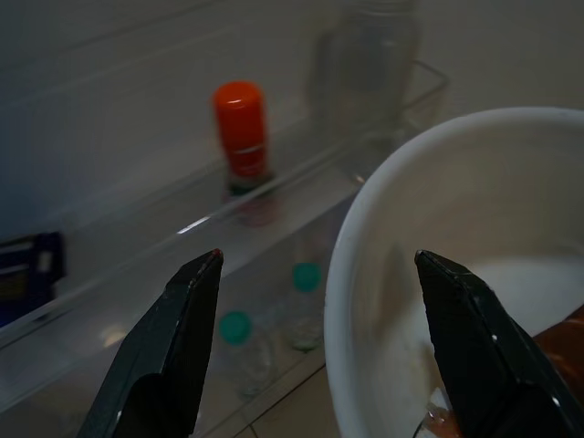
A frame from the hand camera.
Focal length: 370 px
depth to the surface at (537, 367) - 0.067 meters
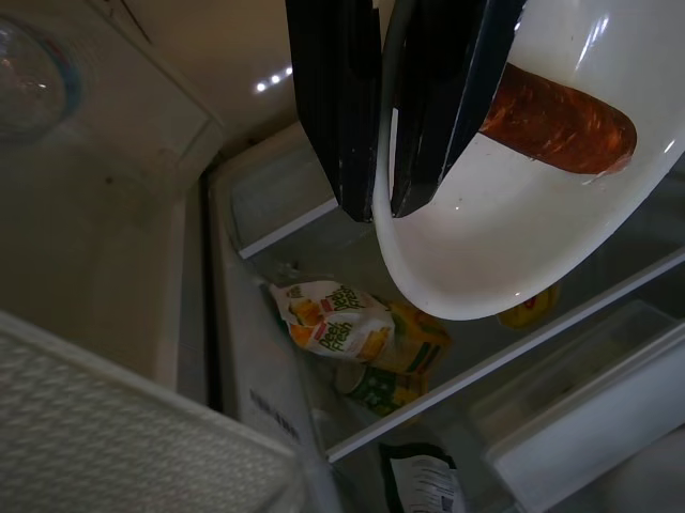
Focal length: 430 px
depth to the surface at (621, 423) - 0.265 meters
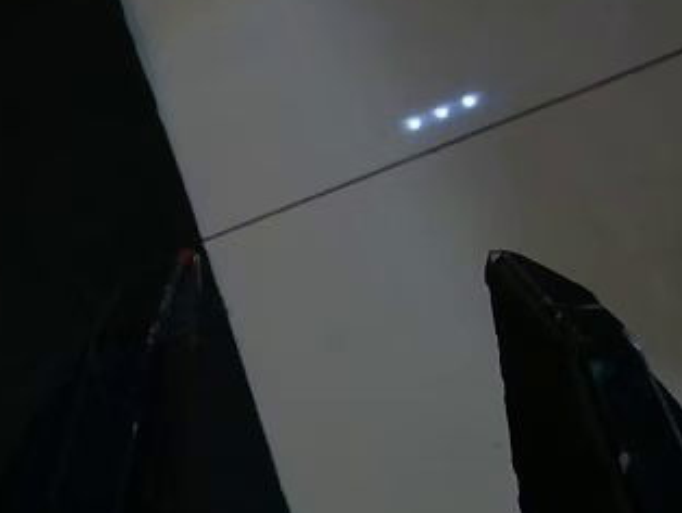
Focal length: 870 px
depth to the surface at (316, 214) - 0.612 meters
